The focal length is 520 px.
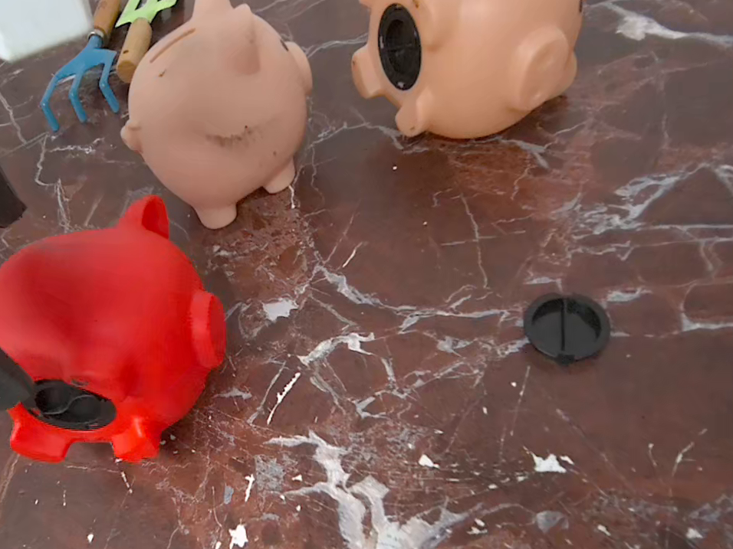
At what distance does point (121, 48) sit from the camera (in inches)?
20.43

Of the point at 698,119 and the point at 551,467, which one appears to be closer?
the point at 551,467

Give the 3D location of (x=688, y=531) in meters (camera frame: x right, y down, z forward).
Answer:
(0.121, 0.094, 0.224)

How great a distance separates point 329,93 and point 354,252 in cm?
15.5

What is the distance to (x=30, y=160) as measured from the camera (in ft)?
1.454

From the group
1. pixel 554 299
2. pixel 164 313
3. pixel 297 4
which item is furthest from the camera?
pixel 297 4

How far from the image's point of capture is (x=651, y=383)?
0.260m

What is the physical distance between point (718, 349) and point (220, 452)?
0.768 ft

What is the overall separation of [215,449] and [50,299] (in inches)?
4.41

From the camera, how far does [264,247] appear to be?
0.339 meters

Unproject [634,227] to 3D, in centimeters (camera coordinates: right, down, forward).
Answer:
(13.4, -2.0, 31.2)

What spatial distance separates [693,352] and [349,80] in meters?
0.286

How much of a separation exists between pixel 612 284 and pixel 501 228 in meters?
0.062

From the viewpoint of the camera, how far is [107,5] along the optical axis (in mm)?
551

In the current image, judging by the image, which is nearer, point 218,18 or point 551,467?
point 551,467

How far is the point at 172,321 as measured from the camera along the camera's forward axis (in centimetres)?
22.8

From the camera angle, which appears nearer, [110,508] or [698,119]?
[110,508]

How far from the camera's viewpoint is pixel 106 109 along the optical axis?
0.468 meters

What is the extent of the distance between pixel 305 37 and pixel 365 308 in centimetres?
27.8

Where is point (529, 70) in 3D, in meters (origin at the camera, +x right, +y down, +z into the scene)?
(0.077, -0.095, 0.302)

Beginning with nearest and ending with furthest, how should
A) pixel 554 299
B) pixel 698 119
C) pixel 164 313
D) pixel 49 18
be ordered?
pixel 49 18
pixel 164 313
pixel 554 299
pixel 698 119

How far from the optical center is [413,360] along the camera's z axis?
0.279 meters

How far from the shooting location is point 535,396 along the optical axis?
0.261 meters
